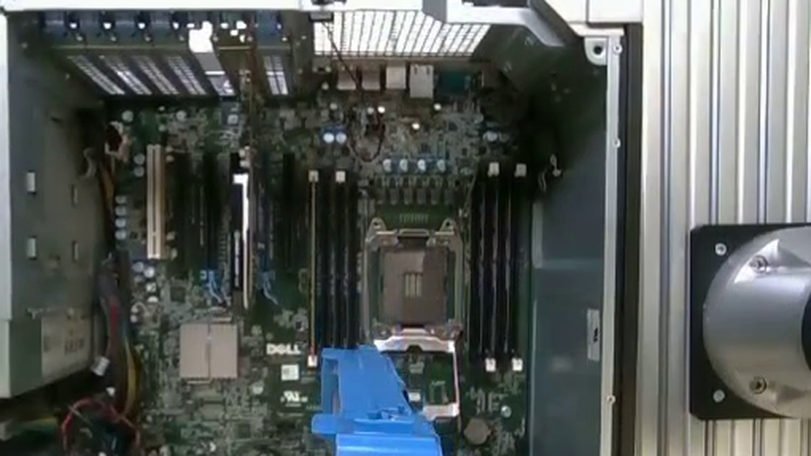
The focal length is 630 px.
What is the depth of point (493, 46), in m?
0.41
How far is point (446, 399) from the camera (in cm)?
49.9
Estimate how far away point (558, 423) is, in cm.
43.9
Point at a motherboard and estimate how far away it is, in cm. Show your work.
Position in the image: (344, 218)
Edge pixels: (128, 277), (527, 271)
Size in the image = sqrt((527 - 128)^2 + (277 - 271)^2) = 399 px
Physical size: about 31.3 cm
Depth = focal length * physical size / size in the image = 630 * 31.3 / 399 = 49.4 cm
